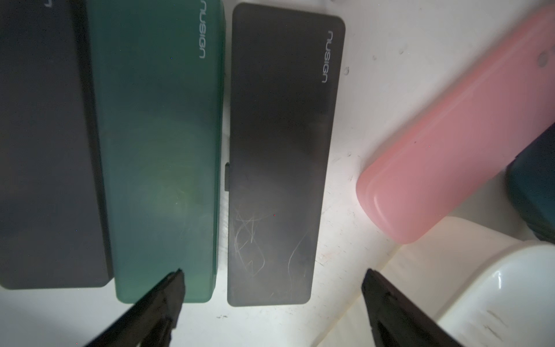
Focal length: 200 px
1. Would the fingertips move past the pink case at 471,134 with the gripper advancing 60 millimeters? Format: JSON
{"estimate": false}
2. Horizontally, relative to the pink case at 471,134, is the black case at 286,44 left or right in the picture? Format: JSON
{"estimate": "left"}
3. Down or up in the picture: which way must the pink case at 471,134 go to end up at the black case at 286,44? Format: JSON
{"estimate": "up"}
